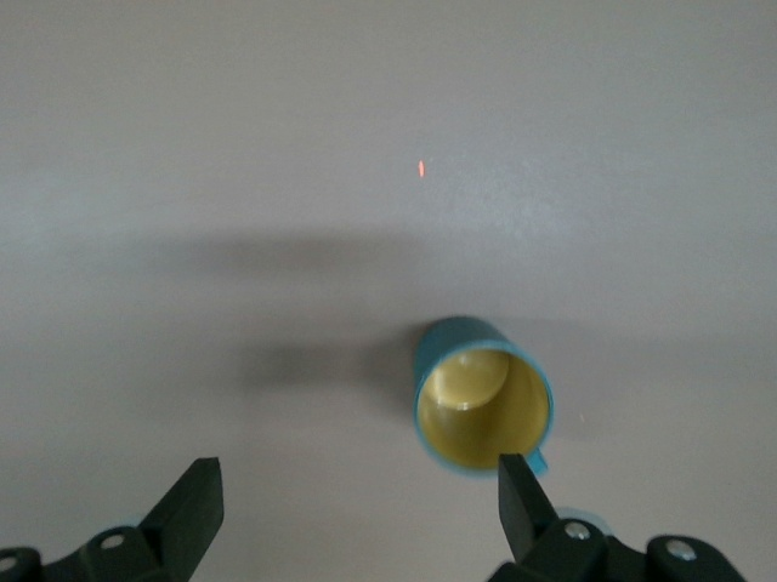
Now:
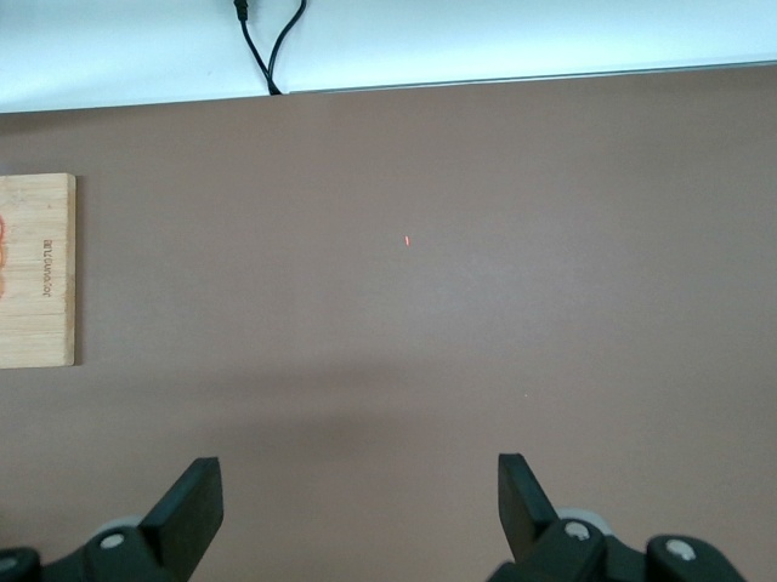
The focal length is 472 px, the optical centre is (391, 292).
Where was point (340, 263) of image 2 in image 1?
[308, 201]
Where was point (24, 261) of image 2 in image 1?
out of view
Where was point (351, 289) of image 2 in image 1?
[324, 243]
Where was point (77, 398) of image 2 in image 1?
out of view
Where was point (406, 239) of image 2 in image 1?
[416, 167]
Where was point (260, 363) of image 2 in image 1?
[182, 348]
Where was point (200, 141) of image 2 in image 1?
out of view
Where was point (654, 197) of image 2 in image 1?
out of view
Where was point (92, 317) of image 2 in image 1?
out of view
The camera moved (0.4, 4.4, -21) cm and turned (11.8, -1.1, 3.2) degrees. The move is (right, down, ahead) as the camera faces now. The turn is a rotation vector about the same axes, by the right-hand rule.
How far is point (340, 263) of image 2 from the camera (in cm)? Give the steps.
Match in image 1: (308, 201)
Lens distortion: small
Without the rotation = (308, 201) rotated by (-11.8, 1.1, -3.2) degrees = (317, 304)
Parallax in y = 304 − 263 = 41 px
Pixels from centre = 304 − 292 = 12 px
Depth = (focal length × move down − pixels from centre × move ahead) ÷ parallax = (472 × 4.4 − 12 × (-21)) ÷ 41 = (2076.8 − (-252)) ÷ 41 = 2328.8 ÷ 41 = 56.8 cm
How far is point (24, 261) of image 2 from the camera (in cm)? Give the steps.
Match in image 1: out of view, so can't triangulate
Depth ≈ 56.9 cm
